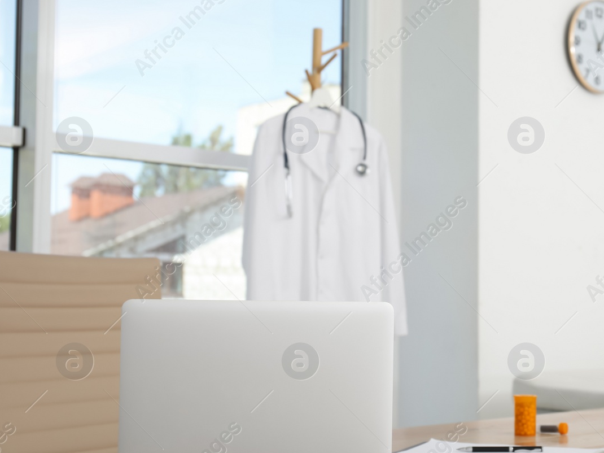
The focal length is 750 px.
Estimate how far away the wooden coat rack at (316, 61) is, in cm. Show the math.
Edge pixels: (322, 29), (287, 95)
Physical span ≈ 26.4 cm
Span in the image = √((322 − 287)² + (95 − 29)²) = 75 px
Depth = focal length × physical span / span in the image = 750 × 26.4 / 75 = 264.0 cm
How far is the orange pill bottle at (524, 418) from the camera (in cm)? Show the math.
Edge pixels: (524, 395), (524, 436)
Physical span ≈ 7.1 cm
Span in the image = 436 − 395 = 41 px
Depth = focal length × physical span / span in the image = 750 × 7.1 / 41 = 129.9 cm
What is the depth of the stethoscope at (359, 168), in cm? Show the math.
Edge pixels: (291, 106), (291, 215)
Physical span ≈ 36.1 cm
Span in the image = 215 − 106 = 109 px
Depth = focal length × physical span / span in the image = 750 × 36.1 / 109 = 248.4 cm
